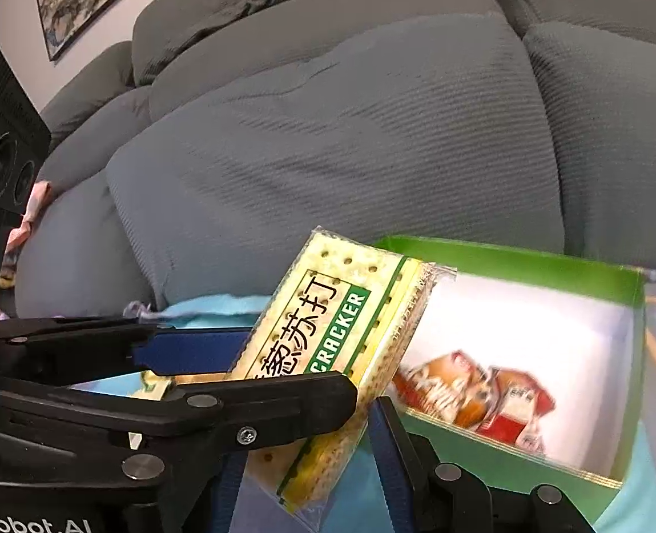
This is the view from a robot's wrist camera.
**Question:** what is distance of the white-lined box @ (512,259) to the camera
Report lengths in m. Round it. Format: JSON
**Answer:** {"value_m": 0.29}

